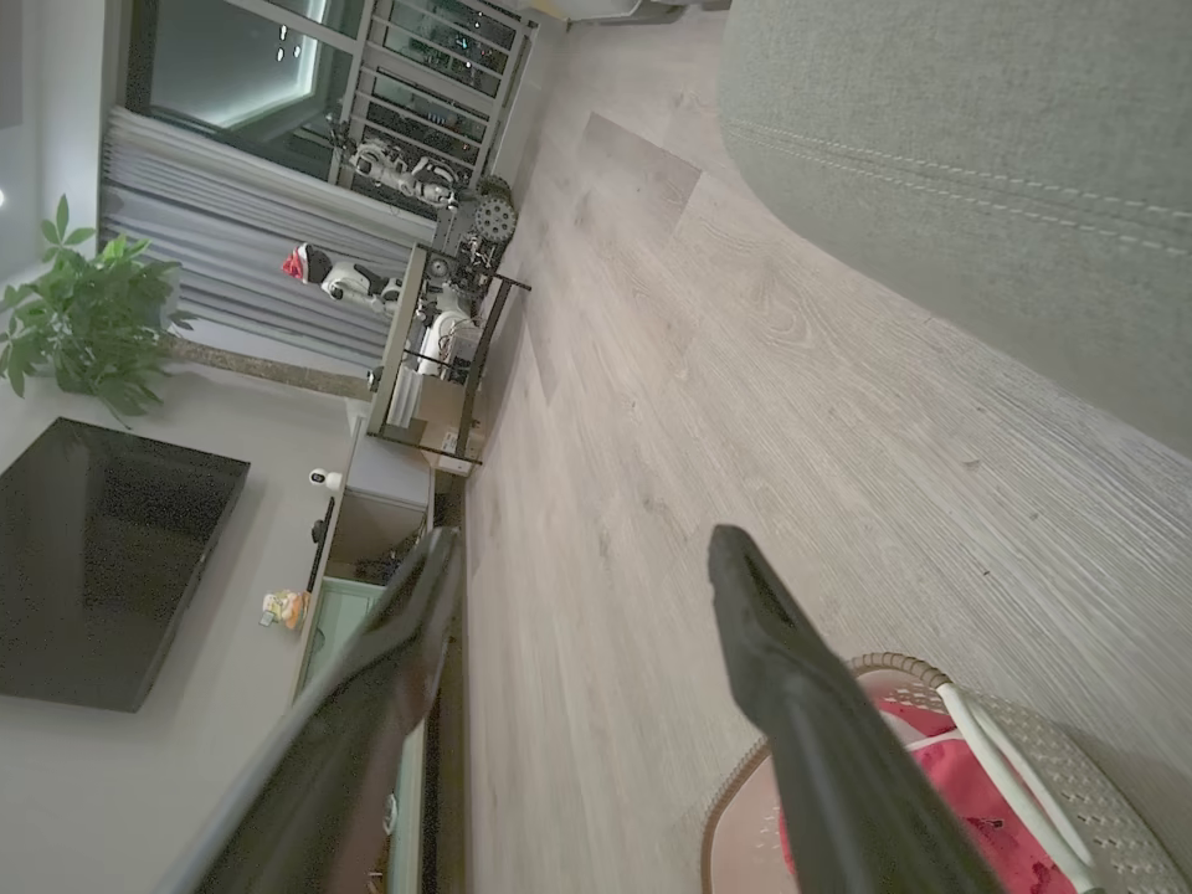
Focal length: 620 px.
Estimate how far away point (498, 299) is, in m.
2.51
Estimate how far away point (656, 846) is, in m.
0.83
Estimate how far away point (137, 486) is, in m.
2.35
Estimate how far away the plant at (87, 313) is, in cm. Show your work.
Real size: about 85.3 cm
Opposite edges: (12, 284), (170, 345)
Size in the image = sqrt((170 - 12)^2 + (345 - 284)^2) = 169 px
Depth = focal length * real size / size in the image = 620 * 85.3 / 169 = 312.9 cm
